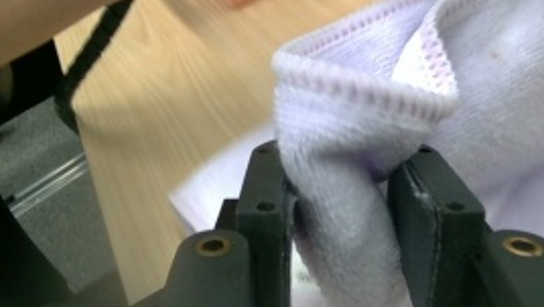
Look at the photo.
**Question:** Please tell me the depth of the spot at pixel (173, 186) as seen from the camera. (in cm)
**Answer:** 25.0

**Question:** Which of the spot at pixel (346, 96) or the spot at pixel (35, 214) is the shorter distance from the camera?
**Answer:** spot at pixel (346, 96)

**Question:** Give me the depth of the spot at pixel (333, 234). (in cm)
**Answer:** 8.9

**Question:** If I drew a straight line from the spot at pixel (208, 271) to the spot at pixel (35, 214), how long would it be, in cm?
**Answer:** 141.8

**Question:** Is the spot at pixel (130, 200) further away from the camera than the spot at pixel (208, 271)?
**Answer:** yes

